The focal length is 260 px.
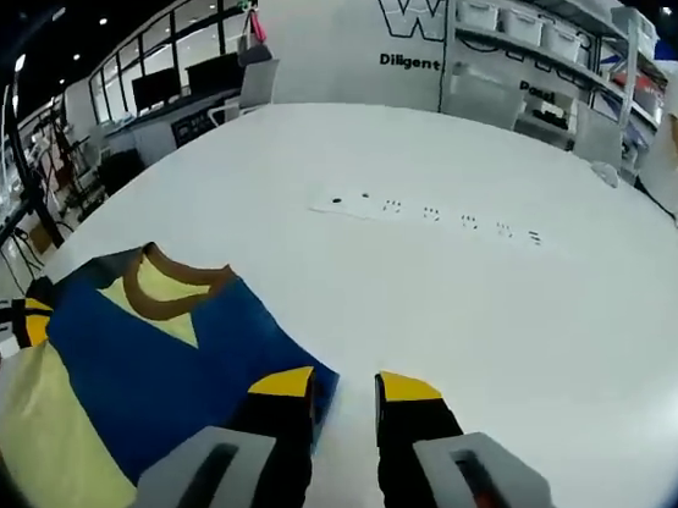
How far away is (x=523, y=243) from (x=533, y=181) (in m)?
0.212

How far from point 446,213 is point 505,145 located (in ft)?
1.290

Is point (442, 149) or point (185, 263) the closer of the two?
point (185, 263)

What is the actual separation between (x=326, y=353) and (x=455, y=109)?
1.756 meters

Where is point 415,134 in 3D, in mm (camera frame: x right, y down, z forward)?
(157, -244, 471)

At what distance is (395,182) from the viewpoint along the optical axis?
1.018ft

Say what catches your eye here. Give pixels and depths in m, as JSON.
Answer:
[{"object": "garment", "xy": [143, 365], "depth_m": 0.131}, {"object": "table", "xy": [510, 315], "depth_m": 0.162}]

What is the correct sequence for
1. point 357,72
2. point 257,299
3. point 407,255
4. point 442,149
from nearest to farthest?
1. point 257,299
2. point 407,255
3. point 442,149
4. point 357,72

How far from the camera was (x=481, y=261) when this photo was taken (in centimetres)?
20.4

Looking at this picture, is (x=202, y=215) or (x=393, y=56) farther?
(x=393, y=56)

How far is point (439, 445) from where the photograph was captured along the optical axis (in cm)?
5.3

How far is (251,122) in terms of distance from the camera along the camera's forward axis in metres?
0.605

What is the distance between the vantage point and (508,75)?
4.883ft

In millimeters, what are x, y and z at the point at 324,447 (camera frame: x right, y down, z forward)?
(-8, 103, 109)

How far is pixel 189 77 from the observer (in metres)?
2.456

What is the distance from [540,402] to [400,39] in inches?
99.26

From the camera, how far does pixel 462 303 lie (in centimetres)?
17.5

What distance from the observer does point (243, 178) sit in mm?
339
